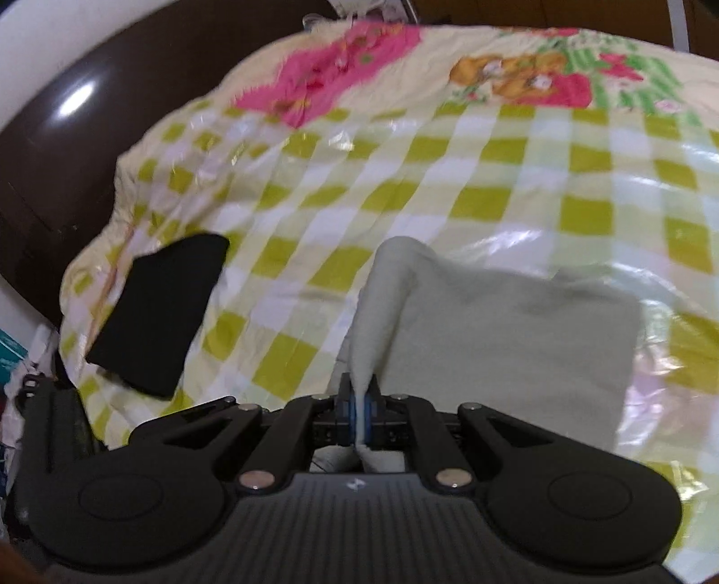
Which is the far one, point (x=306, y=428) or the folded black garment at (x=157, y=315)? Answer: the folded black garment at (x=157, y=315)
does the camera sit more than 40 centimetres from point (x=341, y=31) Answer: yes
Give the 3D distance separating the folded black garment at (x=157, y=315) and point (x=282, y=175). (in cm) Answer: roughly 30.1 centimetres
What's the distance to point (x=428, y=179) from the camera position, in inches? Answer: roughly 15.0 inches
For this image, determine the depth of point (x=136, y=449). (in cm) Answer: roughly 5.8 centimetres
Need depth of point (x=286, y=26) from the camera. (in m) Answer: roughly 0.983 metres
